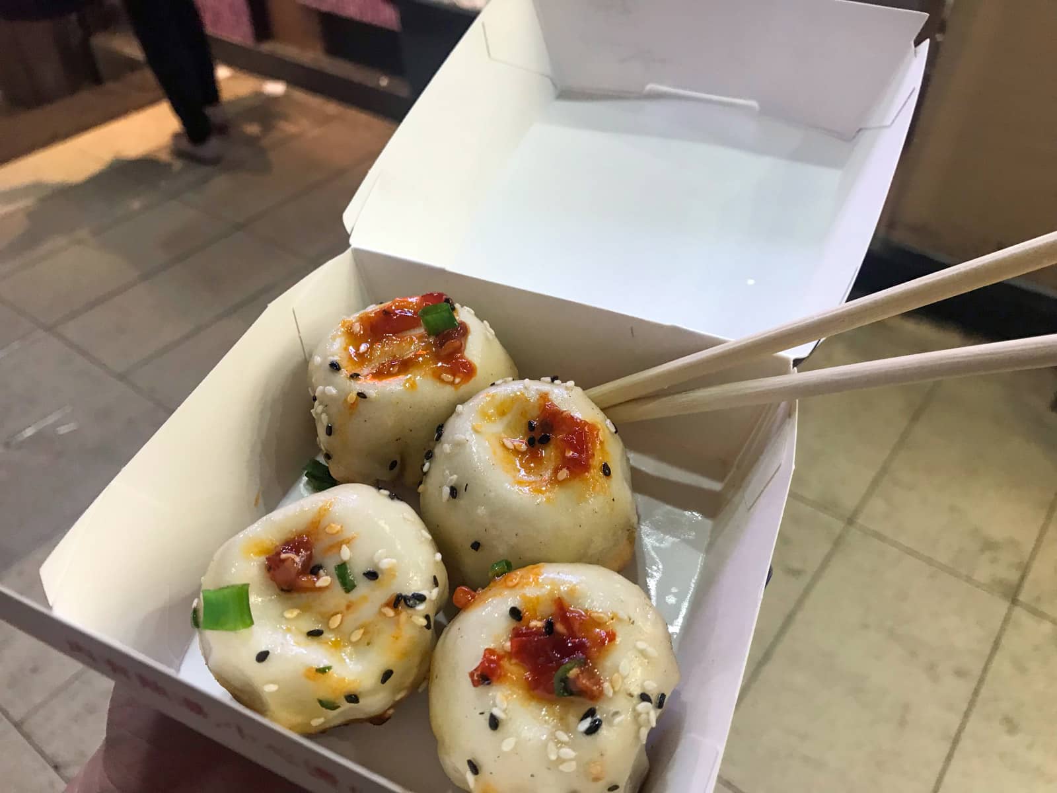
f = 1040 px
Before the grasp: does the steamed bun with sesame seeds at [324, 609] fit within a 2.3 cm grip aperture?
No
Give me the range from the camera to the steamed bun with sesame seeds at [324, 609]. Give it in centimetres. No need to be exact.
About 22 cm
